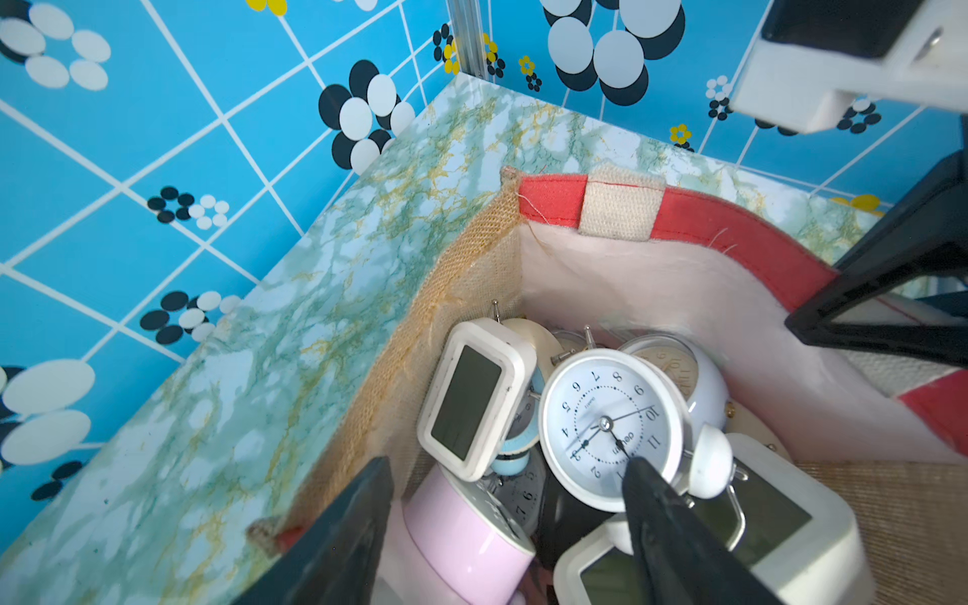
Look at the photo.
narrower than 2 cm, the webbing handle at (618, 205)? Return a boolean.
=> false
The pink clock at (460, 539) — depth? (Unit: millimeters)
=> roughly 199 mm
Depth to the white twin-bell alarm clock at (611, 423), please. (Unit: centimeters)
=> roughly 20 cm
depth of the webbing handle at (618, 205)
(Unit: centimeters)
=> roughly 18 cm
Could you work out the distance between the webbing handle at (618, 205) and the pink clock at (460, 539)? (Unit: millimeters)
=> roughly 200 mm
